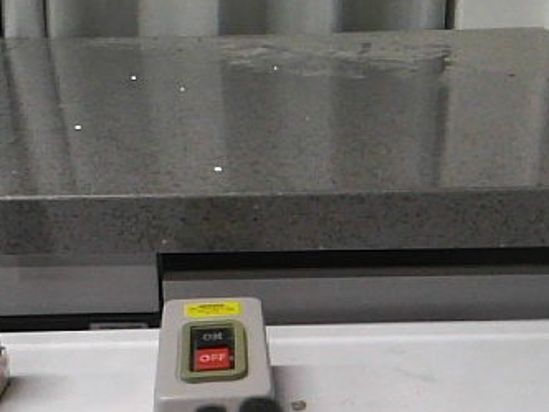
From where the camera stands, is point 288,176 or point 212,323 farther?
point 288,176

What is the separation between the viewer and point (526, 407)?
17.67 inches

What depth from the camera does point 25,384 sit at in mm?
466

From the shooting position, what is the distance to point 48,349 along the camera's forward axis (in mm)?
504

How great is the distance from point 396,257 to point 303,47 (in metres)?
0.504

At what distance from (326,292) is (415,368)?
0.267ft

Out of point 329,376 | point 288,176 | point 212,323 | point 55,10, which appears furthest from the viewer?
point 55,10

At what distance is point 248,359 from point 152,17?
79.6 centimetres

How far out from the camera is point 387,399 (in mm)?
455

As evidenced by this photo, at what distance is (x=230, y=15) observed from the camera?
3.593ft

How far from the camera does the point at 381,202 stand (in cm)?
49.8

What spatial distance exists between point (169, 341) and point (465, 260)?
0.219 m

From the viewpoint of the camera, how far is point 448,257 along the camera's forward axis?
21.13 inches

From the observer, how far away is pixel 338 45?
982 millimetres

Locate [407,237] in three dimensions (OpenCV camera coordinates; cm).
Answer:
(8.2, 2.0, 50.7)

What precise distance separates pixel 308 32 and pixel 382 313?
647 mm

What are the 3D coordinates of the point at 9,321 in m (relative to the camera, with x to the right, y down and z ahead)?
(-0.176, 0.077, 0.532)

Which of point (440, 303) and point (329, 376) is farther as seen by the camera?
point (440, 303)

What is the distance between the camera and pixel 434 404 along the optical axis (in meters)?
0.452

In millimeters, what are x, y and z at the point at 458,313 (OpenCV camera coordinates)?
(122, 72, 545)

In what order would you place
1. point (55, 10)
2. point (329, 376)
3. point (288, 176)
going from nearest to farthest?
point (329, 376) < point (288, 176) < point (55, 10)

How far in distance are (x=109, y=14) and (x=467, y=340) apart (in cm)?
75.5

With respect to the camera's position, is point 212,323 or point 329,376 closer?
point 212,323
